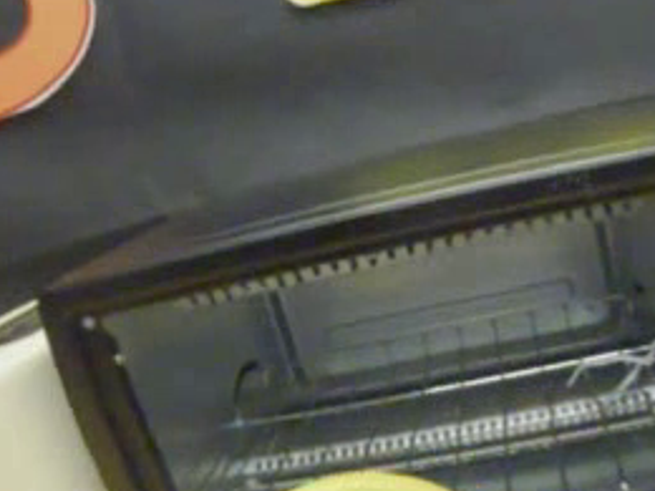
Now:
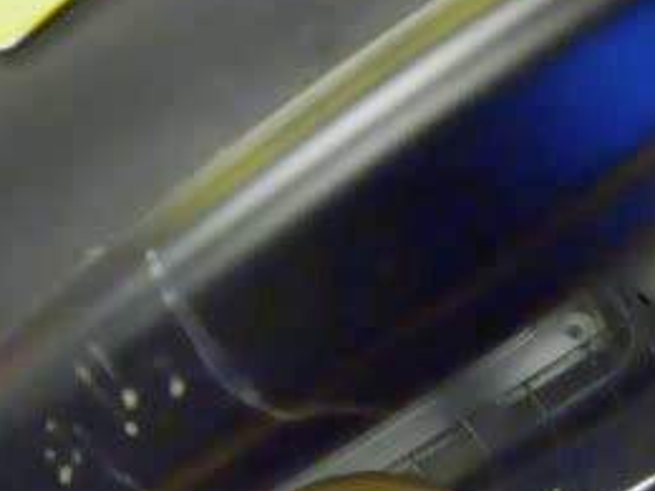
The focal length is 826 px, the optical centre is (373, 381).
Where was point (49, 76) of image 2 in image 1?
[321, 35]
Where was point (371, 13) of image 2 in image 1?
[540, 83]
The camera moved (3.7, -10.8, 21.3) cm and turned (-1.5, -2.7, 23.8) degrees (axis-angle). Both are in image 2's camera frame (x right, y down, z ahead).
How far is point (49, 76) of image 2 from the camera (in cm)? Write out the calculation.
Same point in image 1: (321, 35)
Lens distortion: too large to triangulate
Depth by eye ≈ 41.1 cm
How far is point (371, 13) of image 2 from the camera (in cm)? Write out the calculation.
Same point in image 1: (540, 83)
Lens distortion: too large to triangulate
Depth by eye ≈ 38.7 cm
